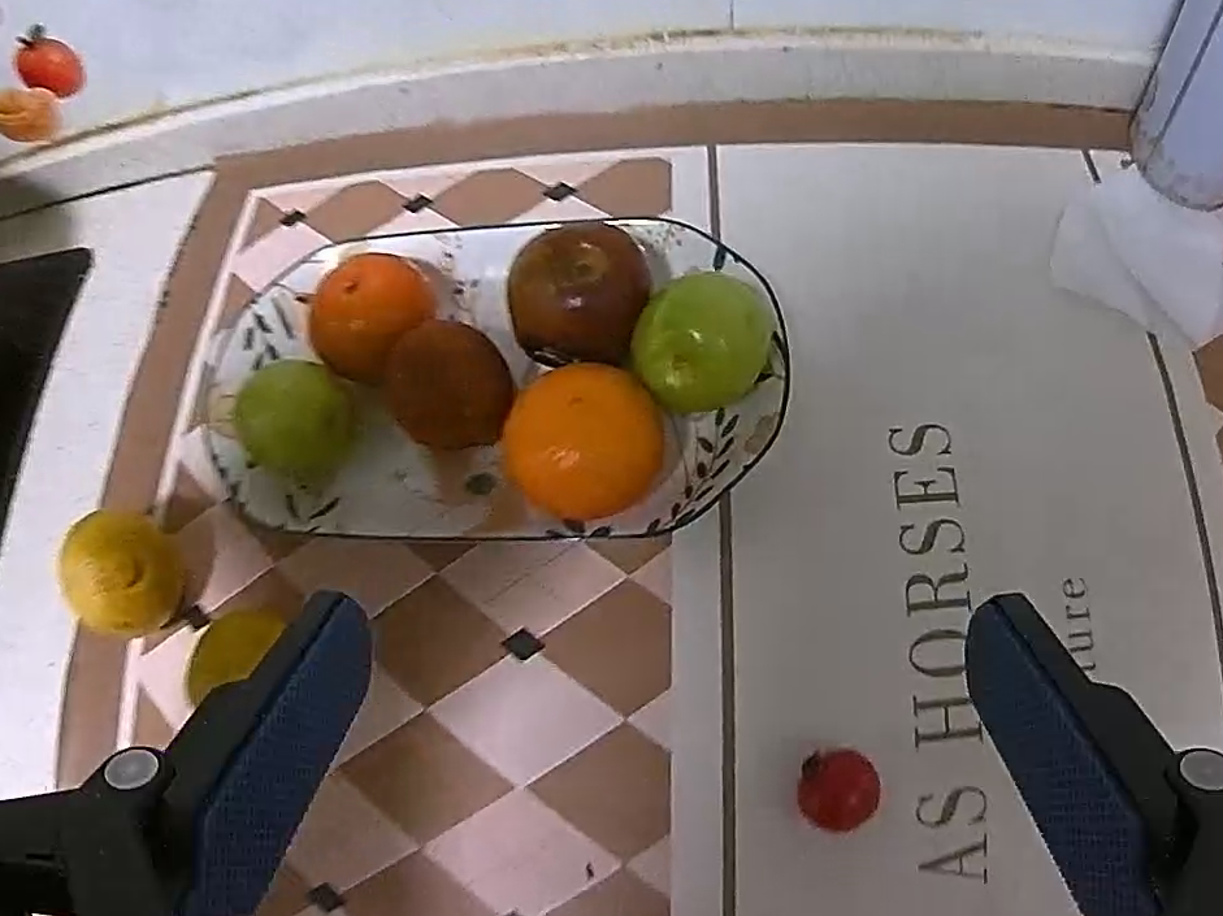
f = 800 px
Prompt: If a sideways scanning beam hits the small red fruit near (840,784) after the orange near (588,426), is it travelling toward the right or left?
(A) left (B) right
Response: (B) right

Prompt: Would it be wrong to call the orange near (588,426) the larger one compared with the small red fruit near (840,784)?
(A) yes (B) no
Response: (B) no

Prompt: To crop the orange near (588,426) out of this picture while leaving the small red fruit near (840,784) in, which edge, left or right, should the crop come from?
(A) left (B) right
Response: (A) left

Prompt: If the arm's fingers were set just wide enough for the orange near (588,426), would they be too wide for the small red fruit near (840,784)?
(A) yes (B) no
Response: (A) yes

